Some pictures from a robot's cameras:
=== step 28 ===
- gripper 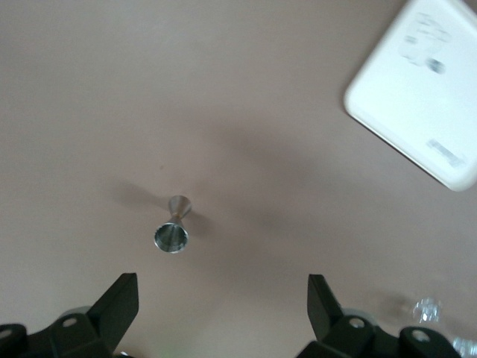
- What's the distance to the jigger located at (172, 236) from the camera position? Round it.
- ~42 cm.
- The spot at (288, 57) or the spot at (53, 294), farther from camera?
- The spot at (53, 294).
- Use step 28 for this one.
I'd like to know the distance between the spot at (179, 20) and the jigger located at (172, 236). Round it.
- ~31 cm.
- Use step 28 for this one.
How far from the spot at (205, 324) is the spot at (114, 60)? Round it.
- ~53 cm.
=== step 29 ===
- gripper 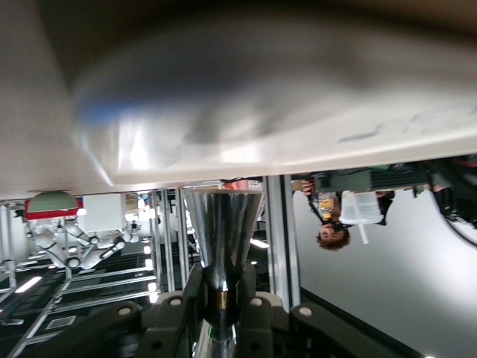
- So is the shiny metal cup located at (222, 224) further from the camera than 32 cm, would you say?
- No.
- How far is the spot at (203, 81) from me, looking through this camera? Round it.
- ~7 cm.
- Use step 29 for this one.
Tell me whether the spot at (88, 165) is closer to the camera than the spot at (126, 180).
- Yes.
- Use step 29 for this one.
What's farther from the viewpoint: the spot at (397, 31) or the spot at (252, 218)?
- The spot at (252, 218).
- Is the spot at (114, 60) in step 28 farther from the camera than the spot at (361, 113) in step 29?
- Yes.
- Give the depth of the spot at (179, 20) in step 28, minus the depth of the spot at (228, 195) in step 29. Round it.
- 29 cm.
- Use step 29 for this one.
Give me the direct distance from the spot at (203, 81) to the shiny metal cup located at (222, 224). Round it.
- ~7 cm.
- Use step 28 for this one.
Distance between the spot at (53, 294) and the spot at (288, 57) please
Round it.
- ~61 cm.
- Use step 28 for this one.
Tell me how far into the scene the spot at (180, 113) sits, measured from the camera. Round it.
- ~46 cm.
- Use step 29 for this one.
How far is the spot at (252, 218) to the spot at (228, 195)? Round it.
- ~2 cm.
